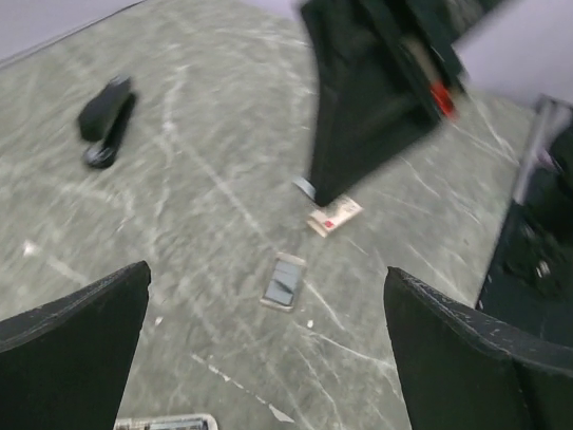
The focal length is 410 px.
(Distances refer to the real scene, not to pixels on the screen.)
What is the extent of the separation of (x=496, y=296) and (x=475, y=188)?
0.526 feet

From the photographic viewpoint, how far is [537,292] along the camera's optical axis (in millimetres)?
435

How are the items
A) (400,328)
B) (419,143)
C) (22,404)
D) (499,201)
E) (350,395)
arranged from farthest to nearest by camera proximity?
(499,201) → (350,395) → (419,143) → (400,328) → (22,404)

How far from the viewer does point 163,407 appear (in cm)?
33.4

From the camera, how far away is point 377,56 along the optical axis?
8.64 inches

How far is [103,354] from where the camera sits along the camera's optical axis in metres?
0.112

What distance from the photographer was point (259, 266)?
429mm

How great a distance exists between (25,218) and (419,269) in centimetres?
42.9

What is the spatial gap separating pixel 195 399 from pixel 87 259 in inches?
7.27

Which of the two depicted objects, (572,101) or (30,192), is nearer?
(30,192)

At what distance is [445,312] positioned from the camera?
0.100 metres

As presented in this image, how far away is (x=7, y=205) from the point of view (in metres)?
0.450

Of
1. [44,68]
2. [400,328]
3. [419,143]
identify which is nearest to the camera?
[400,328]

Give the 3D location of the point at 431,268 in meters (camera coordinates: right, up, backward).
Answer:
(0.156, -0.058, -0.447)

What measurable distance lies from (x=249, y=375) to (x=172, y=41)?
57.0cm

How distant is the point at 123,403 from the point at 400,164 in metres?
0.421

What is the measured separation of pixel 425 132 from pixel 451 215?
0.297 m

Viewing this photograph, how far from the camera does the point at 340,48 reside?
216 millimetres

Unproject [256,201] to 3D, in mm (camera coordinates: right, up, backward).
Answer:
(-35, 16, -486)

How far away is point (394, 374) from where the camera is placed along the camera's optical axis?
1.210ft

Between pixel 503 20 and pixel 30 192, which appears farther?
pixel 503 20

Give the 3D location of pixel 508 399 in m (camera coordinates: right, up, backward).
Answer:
(0.037, -0.031, -0.068)

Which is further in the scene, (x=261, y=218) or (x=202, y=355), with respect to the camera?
(x=261, y=218)
